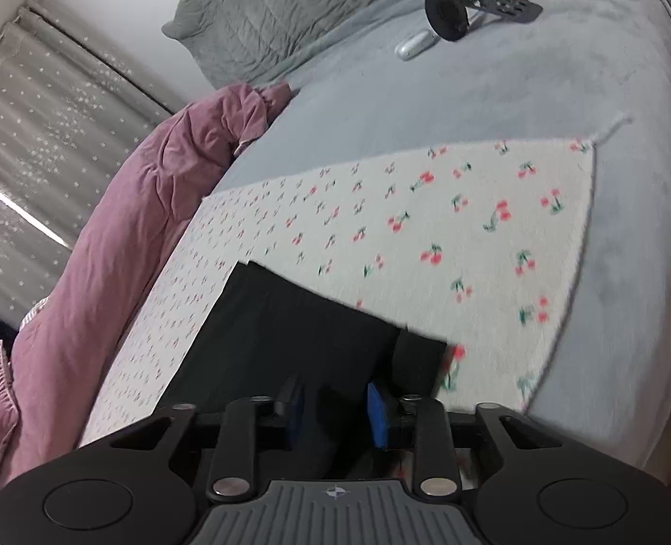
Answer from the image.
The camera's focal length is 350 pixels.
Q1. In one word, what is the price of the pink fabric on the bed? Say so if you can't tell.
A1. Unknown

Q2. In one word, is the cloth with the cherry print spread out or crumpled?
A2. Spread

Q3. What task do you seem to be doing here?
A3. Folding a dark cloth

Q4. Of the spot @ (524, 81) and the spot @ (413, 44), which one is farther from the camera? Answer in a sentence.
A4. In this photo, of the spot @ (413, 44) and the spot @ (524, 81), the more distant one is the spot @ (413, 44).

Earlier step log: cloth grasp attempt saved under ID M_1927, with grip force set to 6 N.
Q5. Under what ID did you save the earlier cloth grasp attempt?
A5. M_1927

